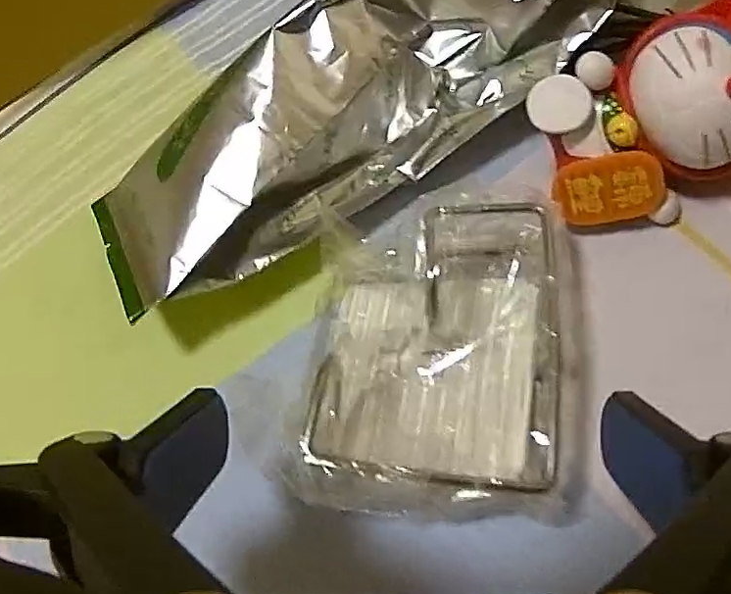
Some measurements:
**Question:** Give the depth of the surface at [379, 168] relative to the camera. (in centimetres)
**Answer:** 20.7 centimetres

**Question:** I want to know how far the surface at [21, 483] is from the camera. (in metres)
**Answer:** 0.091 metres

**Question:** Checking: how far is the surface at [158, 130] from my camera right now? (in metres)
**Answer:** 0.265 metres

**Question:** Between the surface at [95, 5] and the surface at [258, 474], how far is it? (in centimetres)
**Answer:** 20.6 centimetres

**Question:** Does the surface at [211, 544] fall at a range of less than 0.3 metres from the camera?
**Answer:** Yes

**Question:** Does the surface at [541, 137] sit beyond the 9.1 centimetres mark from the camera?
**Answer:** Yes

